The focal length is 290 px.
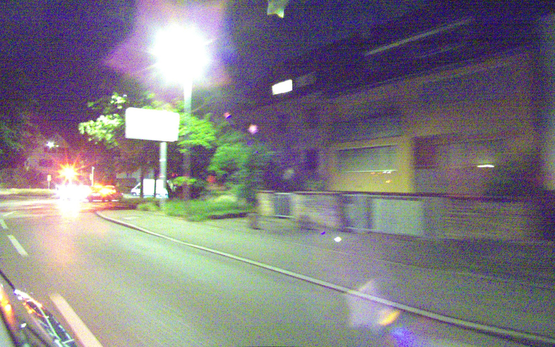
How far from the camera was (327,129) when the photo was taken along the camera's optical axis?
16929 mm

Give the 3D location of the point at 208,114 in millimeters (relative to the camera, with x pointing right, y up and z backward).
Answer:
(-3254, 2852, -14594)

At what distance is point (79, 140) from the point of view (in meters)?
50.5

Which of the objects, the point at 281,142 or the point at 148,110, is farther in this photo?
the point at 281,142

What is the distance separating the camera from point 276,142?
838 inches

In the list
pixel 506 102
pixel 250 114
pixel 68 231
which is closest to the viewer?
pixel 68 231

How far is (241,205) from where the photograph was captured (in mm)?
12701

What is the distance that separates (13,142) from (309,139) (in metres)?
25.4

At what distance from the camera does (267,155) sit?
13.3 metres

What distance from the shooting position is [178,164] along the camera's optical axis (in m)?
16.3

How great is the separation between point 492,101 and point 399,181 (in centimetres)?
484

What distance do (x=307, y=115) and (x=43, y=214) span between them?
50.9 ft

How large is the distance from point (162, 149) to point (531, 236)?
1726 centimetres

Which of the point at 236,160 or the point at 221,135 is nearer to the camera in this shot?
the point at 236,160

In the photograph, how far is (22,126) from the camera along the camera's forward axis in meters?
26.2

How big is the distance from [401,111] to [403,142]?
2090 millimetres

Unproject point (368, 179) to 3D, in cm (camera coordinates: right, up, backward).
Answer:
(503, -37, -1516)

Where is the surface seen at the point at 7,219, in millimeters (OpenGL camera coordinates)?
(-10192, -1742, -11055)

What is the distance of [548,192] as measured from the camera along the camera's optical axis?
6.95 meters

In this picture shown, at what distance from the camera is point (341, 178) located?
1631cm

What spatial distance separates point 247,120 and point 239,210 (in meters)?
12.8

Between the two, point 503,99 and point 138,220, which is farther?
point 503,99

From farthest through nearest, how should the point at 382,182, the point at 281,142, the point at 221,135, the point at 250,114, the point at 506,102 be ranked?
the point at 250,114, the point at 281,142, the point at 221,135, the point at 382,182, the point at 506,102
